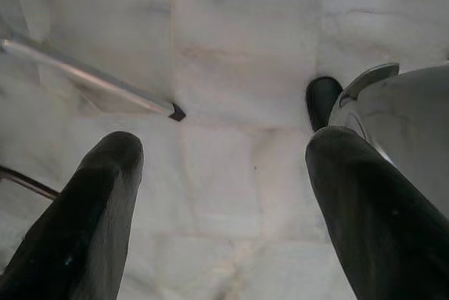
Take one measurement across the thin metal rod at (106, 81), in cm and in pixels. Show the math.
True span: about 31.5 cm
Edges: (3, 39), (174, 109)
Apparent span = sqrt((174 - 3)^2 + (109 - 39)^2) = 185 px
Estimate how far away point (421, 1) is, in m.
0.515
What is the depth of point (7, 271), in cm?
5.5
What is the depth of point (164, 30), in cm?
60.6
